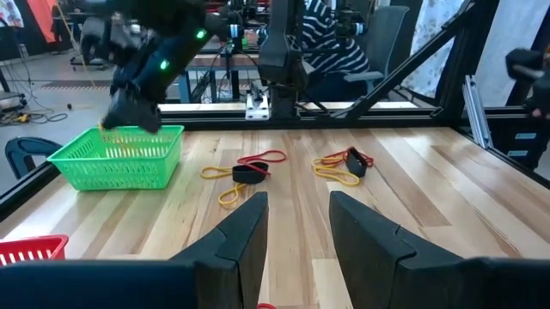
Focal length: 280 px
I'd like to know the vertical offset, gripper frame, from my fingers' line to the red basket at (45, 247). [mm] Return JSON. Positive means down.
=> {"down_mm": 95}
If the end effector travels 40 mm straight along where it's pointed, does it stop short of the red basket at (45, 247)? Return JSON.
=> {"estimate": true}
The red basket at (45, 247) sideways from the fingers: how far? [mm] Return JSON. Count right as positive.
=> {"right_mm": -205}
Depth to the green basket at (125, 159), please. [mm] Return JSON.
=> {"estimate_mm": 358}
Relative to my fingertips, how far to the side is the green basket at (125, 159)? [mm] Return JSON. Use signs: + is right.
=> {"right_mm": -208}
